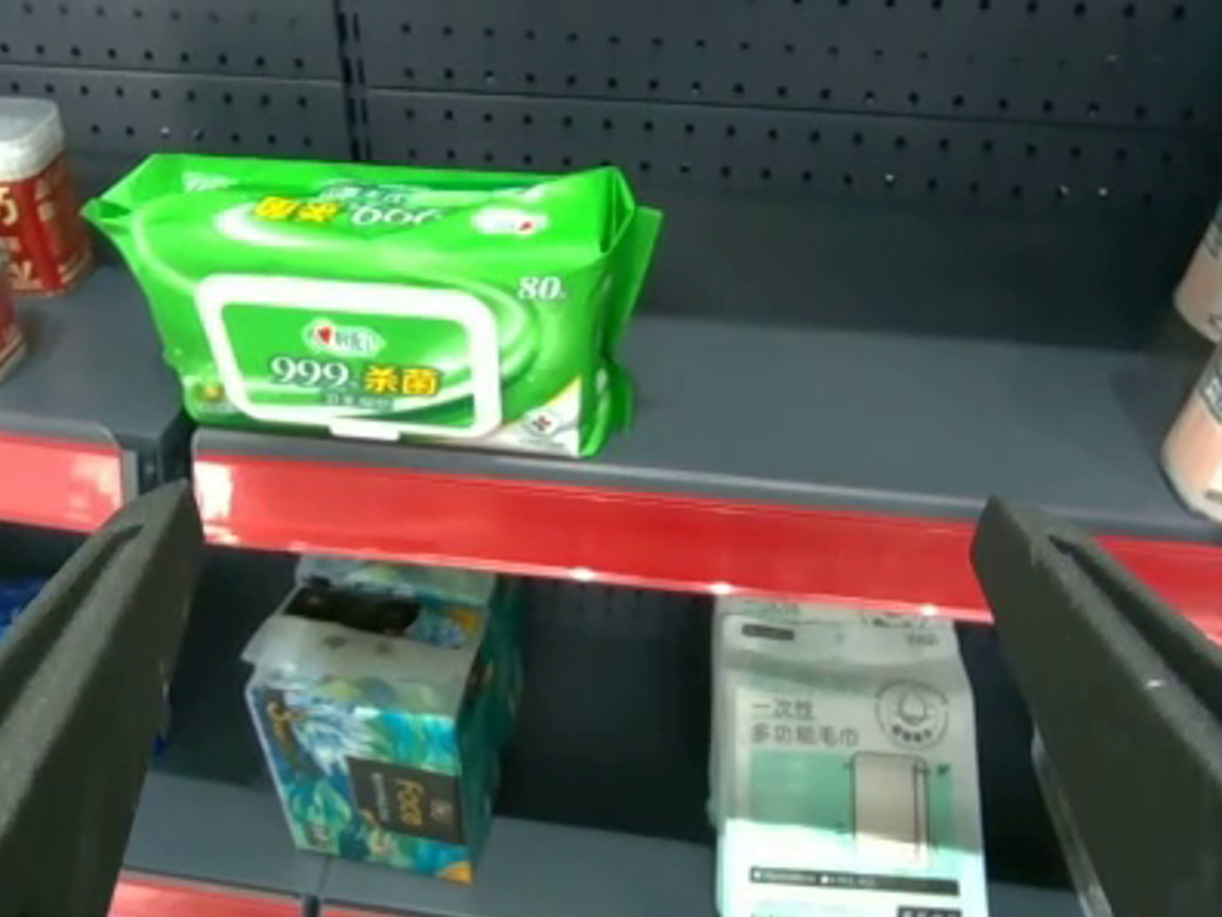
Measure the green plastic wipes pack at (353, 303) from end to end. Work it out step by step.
True span ≈ 18.1 cm
Edge pixels: (145, 296), (628, 313)
Span in pixels = sqrt((628 - 145)^2 + (313 - 296)^2) = 483 px
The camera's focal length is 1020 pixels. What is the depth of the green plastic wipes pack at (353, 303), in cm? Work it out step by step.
Depth = focal length * true span / span in pixels = 1020 * 18.1 / 483 = 38.2 cm
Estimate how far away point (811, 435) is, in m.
0.432
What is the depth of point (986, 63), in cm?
54.2
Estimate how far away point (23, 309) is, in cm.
49.5
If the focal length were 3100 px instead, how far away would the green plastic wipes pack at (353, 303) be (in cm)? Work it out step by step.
Depth = focal length * true span / span in pixels = 3100 * 18.1 / 483 = 116.2 cm
